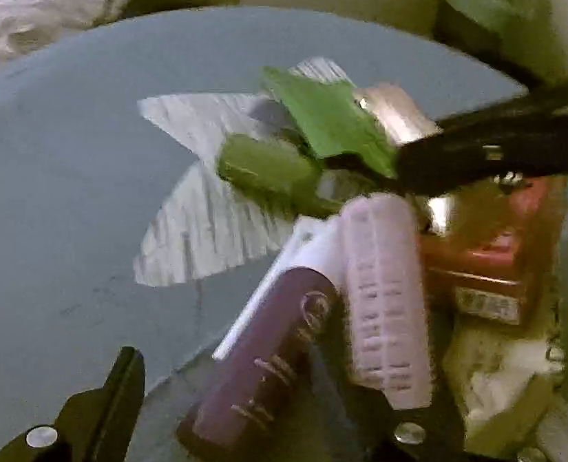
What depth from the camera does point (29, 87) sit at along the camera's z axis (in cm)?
24.8

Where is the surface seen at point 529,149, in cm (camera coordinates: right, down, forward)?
(6.4, -2.1, 9.5)

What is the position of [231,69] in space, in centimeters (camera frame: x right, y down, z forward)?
(-3.5, -11.6, 28.9)

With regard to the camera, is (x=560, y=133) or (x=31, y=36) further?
(x=31, y=36)

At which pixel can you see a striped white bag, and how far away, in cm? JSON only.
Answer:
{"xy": [202, 218], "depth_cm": 18.9}

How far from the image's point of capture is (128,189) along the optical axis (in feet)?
0.639

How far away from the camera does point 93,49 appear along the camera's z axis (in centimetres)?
29.2

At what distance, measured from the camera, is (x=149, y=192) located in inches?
7.70

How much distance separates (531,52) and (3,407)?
2.458ft

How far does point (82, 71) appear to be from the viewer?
0.266m

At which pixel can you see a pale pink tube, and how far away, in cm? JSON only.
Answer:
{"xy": [385, 301], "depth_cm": 10.9}

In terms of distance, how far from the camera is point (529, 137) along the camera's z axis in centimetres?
9.3

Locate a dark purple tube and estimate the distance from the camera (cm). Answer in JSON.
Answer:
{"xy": [264, 370], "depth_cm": 11.4}

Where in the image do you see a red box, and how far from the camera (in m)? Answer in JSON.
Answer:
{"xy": [491, 266], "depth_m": 0.121}

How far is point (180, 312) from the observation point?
15.4 cm

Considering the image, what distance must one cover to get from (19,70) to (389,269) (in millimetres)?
303

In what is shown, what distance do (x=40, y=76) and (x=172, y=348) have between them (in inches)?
9.37

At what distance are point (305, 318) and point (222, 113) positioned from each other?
0.546ft

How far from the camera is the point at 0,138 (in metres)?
0.207

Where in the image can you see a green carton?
(326,122)

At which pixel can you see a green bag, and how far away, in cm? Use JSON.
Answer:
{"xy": [498, 12], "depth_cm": 52.1}

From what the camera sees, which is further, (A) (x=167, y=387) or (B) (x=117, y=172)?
(B) (x=117, y=172)
